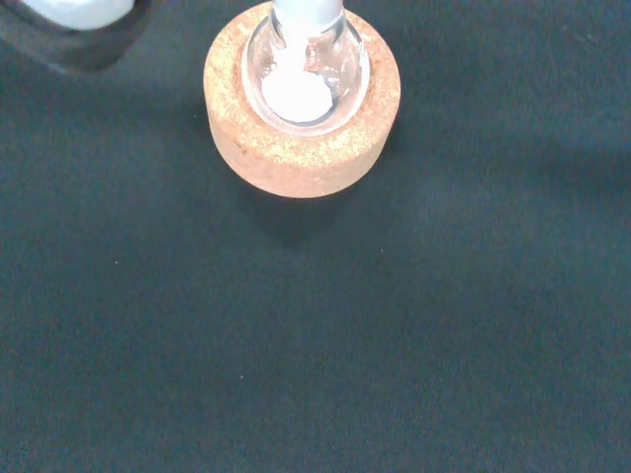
Query: how far away is pixel (370, 137) from the camera in this shot
Result: 23.6 centimetres
Query: I'm trying to figure out how much farther back pixel (521, 170) is than the flask near (305, 61). Any idea?
Result: 4.9 centimetres
Query: Find the real distance, not the image one, between pixel (370, 137) and pixel (517, 69).
Result: 10.1 centimetres
Query: What is the distance between the flask near (305, 61) and pixel (237, 442), measured point to point?
Result: 14.2 centimetres
Query: What is the depth value of pixel (126, 325)?
Result: 23.1 centimetres
